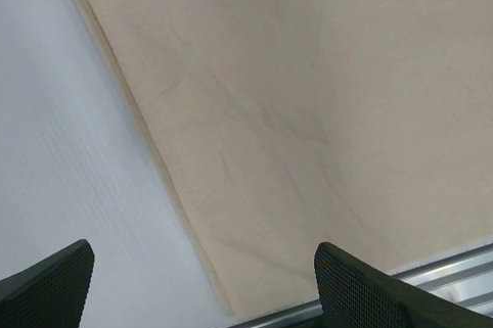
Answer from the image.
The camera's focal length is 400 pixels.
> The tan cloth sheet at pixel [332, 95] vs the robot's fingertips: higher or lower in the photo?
higher
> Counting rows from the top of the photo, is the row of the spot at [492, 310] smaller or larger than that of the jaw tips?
larger
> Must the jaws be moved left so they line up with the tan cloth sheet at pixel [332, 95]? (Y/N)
N
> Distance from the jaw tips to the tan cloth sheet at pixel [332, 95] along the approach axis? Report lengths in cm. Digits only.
15.0
